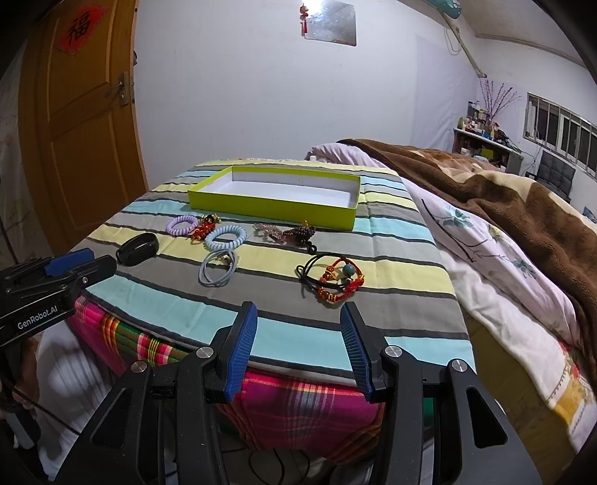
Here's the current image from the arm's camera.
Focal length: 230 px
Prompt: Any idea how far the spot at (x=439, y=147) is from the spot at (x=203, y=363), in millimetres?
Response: about 2496 mm

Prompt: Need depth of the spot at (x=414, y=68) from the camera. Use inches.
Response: about 49.8 in

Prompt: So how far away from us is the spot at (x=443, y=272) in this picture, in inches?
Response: about 9.2 in

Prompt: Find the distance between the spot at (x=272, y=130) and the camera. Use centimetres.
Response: about 133.0 cm

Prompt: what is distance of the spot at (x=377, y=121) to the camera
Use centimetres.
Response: about 148.7 cm

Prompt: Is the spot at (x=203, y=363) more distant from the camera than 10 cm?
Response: no

